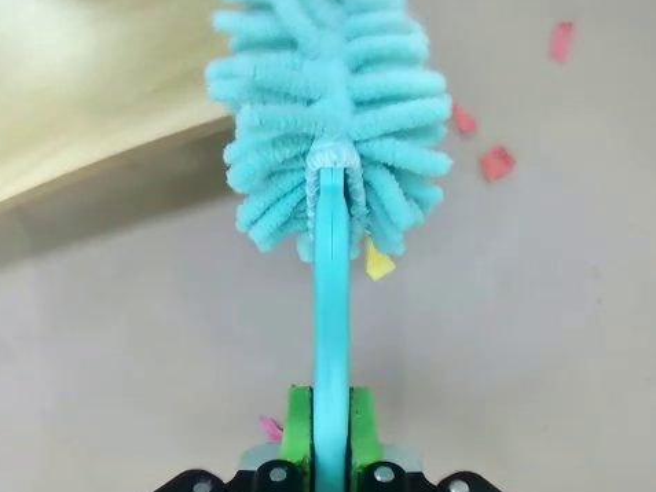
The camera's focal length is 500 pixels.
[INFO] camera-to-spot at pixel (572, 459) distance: 34 cm
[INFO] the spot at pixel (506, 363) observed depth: 35 cm
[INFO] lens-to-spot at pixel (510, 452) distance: 34 cm
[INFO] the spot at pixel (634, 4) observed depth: 38 cm
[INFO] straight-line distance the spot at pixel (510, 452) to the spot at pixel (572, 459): 6 cm
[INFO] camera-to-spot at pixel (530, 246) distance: 36 cm
